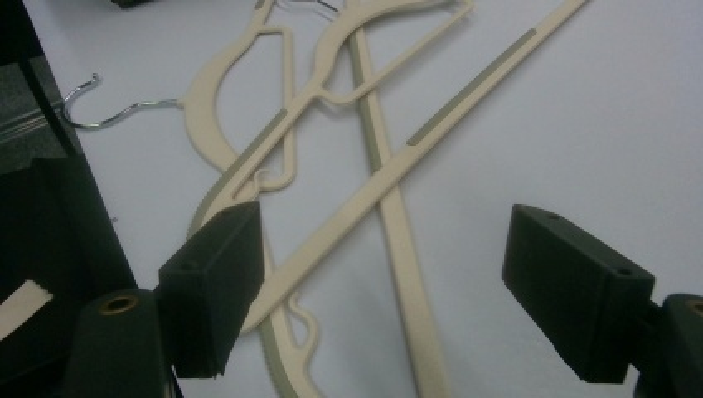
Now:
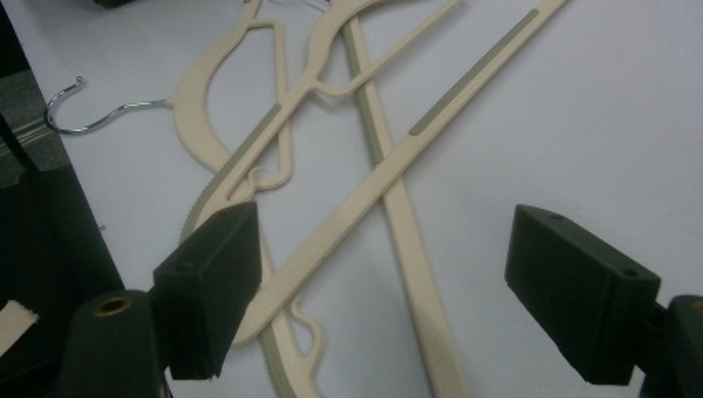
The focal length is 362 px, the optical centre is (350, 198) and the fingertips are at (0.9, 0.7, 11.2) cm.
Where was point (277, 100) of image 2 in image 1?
[283, 105]
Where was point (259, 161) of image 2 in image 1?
[264, 163]
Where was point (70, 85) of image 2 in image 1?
[86, 81]
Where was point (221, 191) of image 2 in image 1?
[227, 190]
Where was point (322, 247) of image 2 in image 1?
[321, 247]
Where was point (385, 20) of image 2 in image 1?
[390, 32]
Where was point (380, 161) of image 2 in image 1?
[379, 168]
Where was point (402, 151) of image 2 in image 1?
[399, 160]
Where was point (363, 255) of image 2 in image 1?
[360, 254]
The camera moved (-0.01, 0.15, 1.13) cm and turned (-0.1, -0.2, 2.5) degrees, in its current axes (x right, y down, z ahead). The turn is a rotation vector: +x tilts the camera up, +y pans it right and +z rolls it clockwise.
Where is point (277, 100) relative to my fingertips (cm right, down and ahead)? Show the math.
In image 1: (283, 105)
Lens distortion: small
Without the rotation = (283, 105) rotated by (0.1, 0.2, -2.5) degrees = (280, 107)
Parallax in y = 107 - 100 = 7 px, too small to triangulate
Depth ≈ 22.5 cm
Right of the camera = (x - centre x) · depth / focal length = (277 - 350) · 22.5 / 362 = -4.5 cm
Down from the camera = (y - centre y) · depth / focal length = (100 - 198) · 22.5 / 362 = -6.1 cm
Offset = (right, down, depth) - fingertips = (-4.5, -6.1, 22.5) - (0.9, 0.7, 11.2) = (-5.4, -6.8, 11.3) cm
Would the fingertips close on that exact spot? no
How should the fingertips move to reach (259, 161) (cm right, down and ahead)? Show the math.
In image 1: (264, 163)
Lens distortion: small
Without the rotation = (264, 163) rotated by (0.1, 0.2, -2.5) degrees = (264, 166)
Parallax in x = 264 - 259 = 5 px, too small to triangulate
Depth ≈ 20.1 cm
Right of the camera = (x - centre x) · depth / focal length = (259 - 350) · 20.1 / 362 = -5.1 cm
Down from the camera = (y - centre y) · depth / focal length = (161 - 198) · 20.1 / 362 = -2.1 cm
Offset = (right, down, depth) - fingertips = (-5.1, -2.1, 20.1) - (0.9, 0.7, 11.2) = (-6.0, -2.8, 8.9) cm
Would the fingertips close on that exact spot? no
